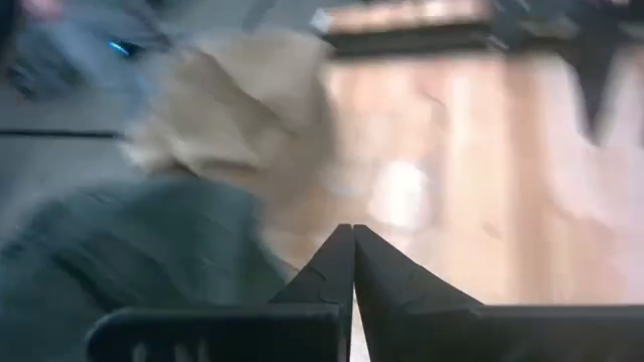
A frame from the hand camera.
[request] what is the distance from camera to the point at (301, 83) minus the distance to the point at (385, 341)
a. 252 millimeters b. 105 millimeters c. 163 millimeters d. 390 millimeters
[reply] a. 252 millimeters
